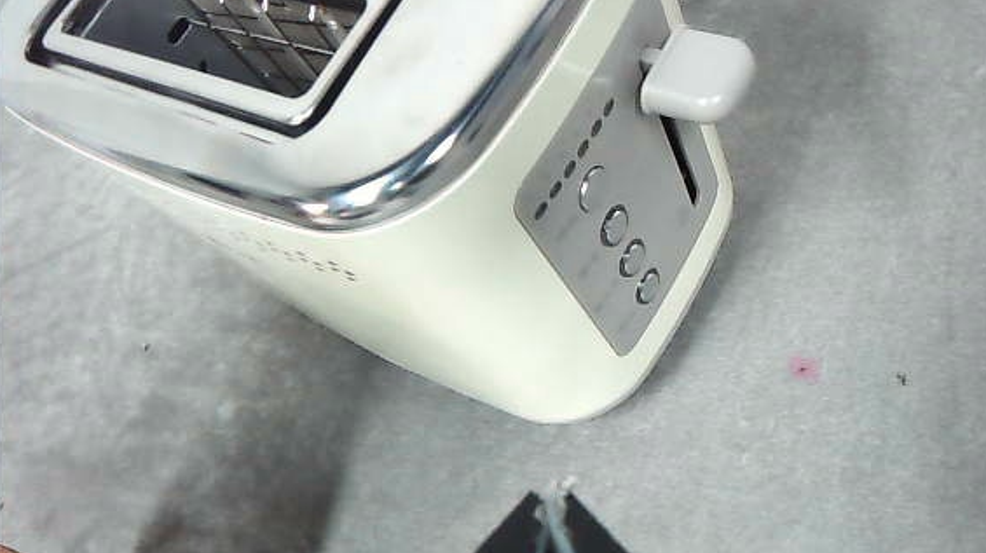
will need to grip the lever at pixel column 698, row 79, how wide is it approx. 30 millimeters
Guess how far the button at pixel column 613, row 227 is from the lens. approx. 258 millimeters
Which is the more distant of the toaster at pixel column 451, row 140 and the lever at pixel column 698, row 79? the lever
